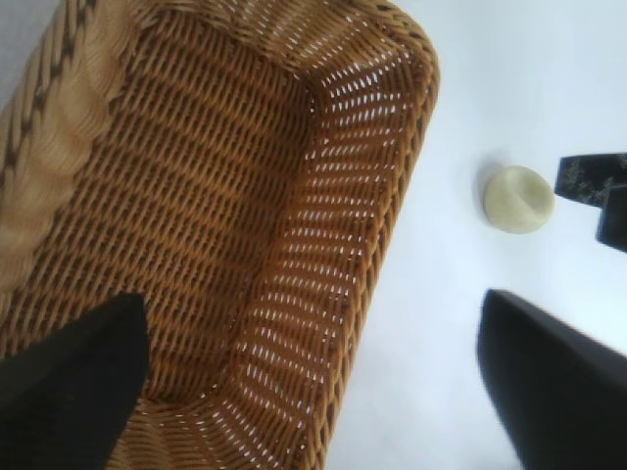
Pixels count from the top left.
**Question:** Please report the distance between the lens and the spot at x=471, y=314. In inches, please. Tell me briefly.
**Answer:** From the lens, the spot at x=471, y=314 is about 17.7 inches away.

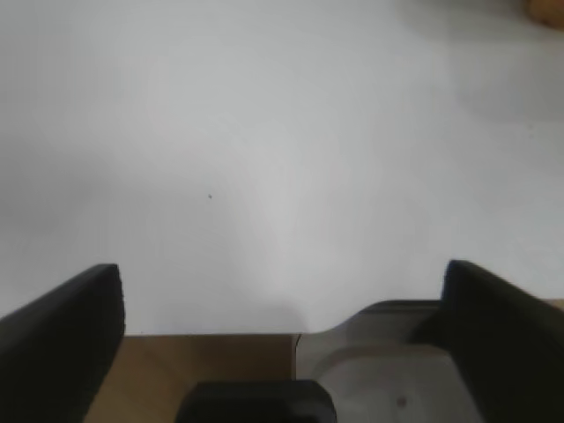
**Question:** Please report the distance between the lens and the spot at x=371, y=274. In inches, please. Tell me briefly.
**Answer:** From the lens, the spot at x=371, y=274 is about 12.1 inches away.

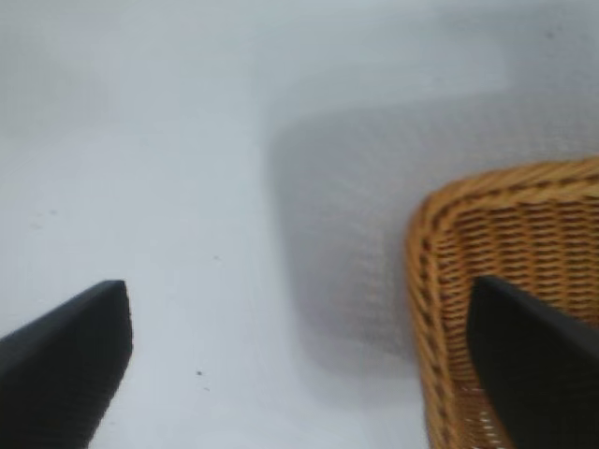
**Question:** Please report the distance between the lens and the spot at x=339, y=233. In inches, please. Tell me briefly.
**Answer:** From the lens, the spot at x=339, y=233 is about 12.0 inches away.

